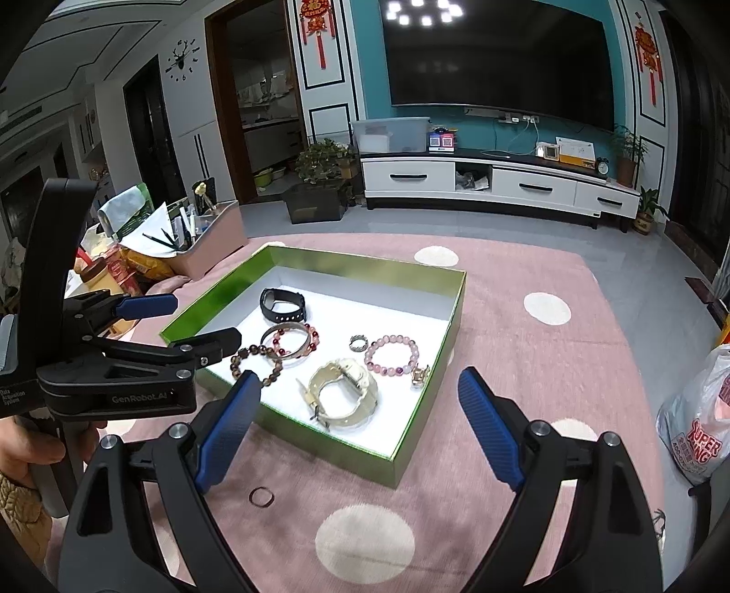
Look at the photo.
point (315,165) depth	1.86 m
point (244,340) distance from lens	0.34 m
distance point (315,165) to point (452,155)	0.96 m
larger camera distance point (184,254) or point (176,131)	point (176,131)
